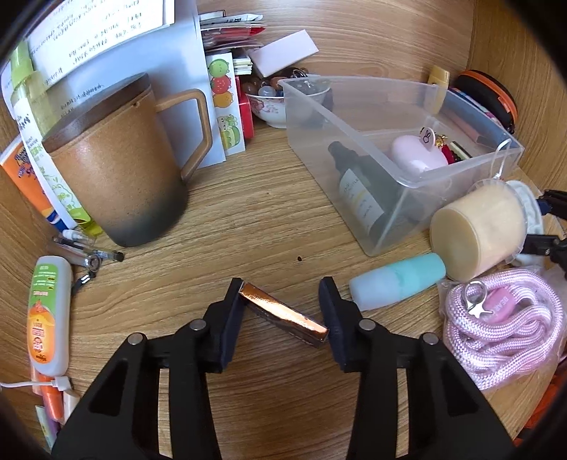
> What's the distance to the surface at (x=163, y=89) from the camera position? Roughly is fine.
approx. 5 in
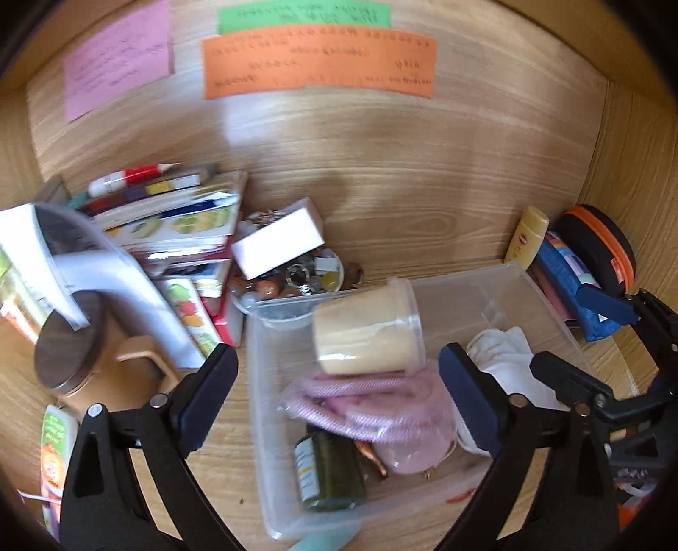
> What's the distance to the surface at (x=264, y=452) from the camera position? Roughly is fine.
approx. 4 in
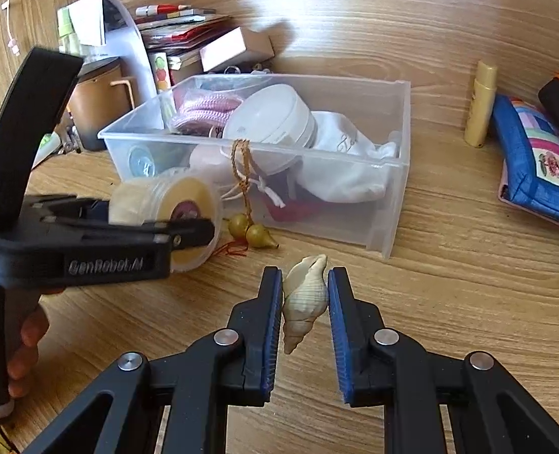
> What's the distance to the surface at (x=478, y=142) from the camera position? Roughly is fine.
approx. 12 in
